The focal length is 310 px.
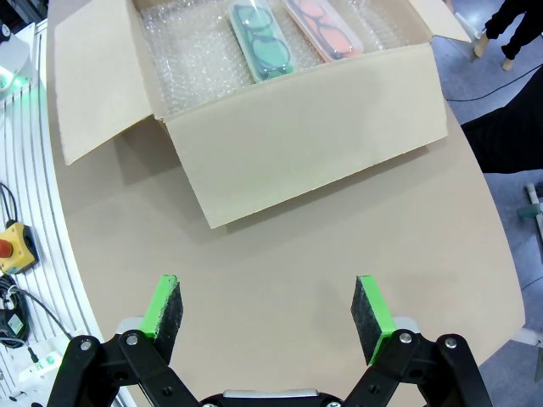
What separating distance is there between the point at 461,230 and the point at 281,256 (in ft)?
0.875

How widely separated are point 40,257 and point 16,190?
16.7 cm

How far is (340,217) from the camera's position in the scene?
0.378m

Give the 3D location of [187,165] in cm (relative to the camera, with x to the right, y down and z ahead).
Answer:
(-8.7, -4.5, 30.5)

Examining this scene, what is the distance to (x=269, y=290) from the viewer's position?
361 millimetres

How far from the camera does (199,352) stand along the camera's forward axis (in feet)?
1.132

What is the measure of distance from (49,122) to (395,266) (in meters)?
0.560

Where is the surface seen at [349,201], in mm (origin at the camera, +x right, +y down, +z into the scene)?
(98, -10, 382)

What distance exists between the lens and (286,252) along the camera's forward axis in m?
0.369

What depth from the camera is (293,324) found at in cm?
35.6

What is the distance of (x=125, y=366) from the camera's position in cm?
8.5

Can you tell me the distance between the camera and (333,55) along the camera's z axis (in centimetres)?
38.3

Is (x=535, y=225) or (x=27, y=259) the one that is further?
(x=535, y=225)

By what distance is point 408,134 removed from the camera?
351 mm

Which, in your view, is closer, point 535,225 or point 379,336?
point 379,336

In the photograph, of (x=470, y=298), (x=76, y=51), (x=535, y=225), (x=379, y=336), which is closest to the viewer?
(x=379, y=336)

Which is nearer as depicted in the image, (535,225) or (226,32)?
(226,32)

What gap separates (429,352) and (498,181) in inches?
67.09

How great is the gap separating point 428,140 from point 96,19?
47.2 cm

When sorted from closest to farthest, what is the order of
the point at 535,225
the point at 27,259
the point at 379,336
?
the point at 379,336 → the point at 27,259 → the point at 535,225

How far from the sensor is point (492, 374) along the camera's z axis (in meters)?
1.190

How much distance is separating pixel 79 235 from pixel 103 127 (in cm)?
16.8

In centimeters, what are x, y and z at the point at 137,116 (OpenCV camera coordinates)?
(-13.5, -9.3, 27.8)
